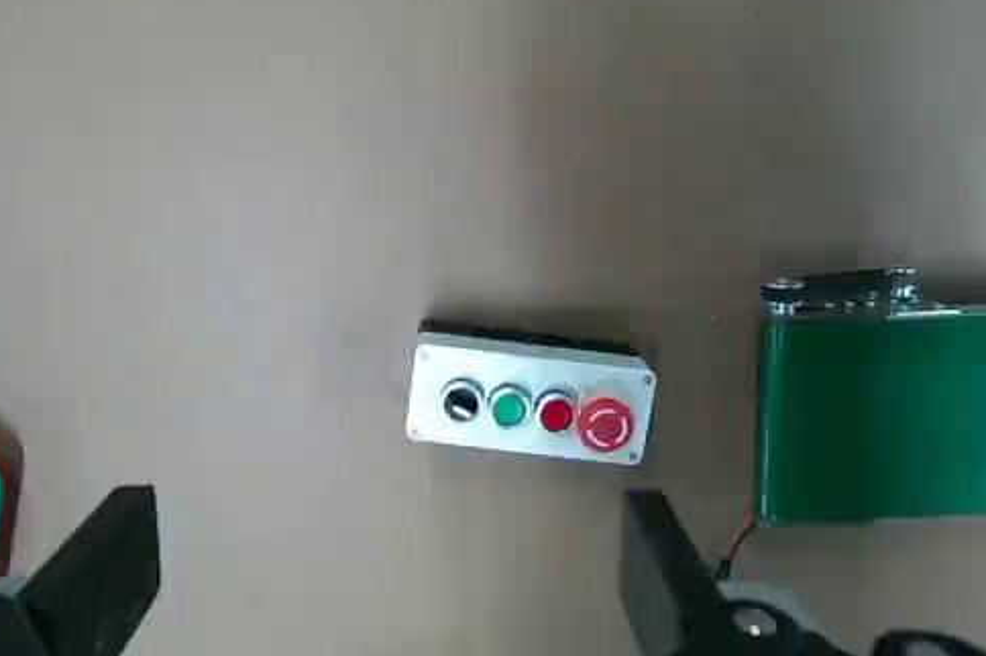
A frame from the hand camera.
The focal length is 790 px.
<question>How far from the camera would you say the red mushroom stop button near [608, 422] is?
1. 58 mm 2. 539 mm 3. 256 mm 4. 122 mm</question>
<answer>2.</answer>
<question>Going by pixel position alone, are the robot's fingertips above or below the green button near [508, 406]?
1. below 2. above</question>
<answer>1.</answer>
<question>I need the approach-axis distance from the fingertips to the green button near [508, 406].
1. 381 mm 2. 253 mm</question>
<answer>1.</answer>
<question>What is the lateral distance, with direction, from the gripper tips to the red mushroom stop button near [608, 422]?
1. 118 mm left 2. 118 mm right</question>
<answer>2.</answer>
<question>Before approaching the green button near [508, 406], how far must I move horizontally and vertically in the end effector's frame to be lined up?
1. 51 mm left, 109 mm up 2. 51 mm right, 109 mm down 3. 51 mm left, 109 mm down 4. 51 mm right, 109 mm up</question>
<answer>2.</answer>
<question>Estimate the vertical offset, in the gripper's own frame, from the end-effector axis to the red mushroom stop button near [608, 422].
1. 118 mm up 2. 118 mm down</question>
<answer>2.</answer>
